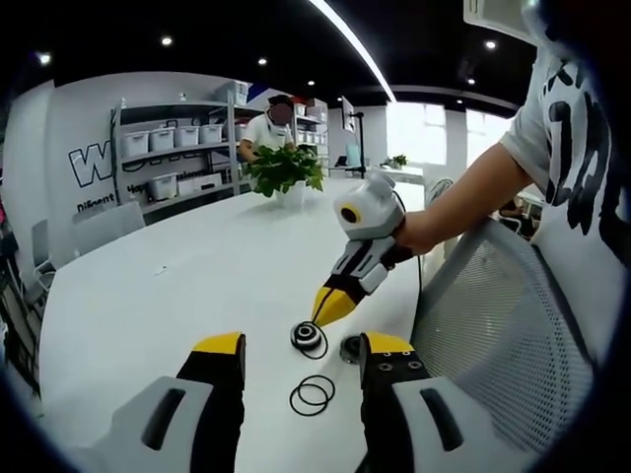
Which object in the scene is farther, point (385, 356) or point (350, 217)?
point (350, 217)

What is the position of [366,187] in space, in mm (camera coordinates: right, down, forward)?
(66, -62, 240)

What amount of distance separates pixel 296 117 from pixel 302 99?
1263 mm

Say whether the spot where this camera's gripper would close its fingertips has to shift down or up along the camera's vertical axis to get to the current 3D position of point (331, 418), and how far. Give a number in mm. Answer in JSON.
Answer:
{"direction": "down", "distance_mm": 138}

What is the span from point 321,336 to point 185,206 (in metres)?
2.816

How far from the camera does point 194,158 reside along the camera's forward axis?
96.51 inches

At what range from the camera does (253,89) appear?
9.727 feet

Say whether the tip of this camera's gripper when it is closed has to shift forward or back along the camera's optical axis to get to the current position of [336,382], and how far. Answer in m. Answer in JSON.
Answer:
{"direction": "forward", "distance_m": 0.096}

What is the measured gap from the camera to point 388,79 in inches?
136.40

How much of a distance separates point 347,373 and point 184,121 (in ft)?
10.220

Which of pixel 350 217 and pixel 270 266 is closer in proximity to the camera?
pixel 350 217

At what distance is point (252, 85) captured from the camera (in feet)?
9.557

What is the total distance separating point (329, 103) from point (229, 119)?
12.704ft

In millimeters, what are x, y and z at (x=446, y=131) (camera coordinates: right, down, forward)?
(3427, -2741, 3964)

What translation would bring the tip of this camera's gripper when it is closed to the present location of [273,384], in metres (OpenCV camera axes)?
(-0.050, 0.121, 0.094)

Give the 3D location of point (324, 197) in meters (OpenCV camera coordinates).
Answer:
(0.077, -0.235, 1.153)

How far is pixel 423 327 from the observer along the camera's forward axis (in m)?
0.303

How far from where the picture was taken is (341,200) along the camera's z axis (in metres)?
0.255

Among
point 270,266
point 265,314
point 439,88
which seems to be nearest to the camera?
point 265,314

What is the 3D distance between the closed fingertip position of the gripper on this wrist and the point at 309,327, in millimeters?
175

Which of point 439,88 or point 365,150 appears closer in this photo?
point 439,88

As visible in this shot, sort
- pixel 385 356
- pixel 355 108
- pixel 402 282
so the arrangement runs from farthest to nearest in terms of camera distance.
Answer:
pixel 355 108 → pixel 402 282 → pixel 385 356

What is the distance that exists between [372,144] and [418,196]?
457.2 centimetres

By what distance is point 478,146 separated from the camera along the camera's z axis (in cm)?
360.3

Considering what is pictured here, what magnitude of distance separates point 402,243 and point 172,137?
234.5cm

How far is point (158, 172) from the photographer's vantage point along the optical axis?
6.664 ft

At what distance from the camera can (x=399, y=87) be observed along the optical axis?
3564mm
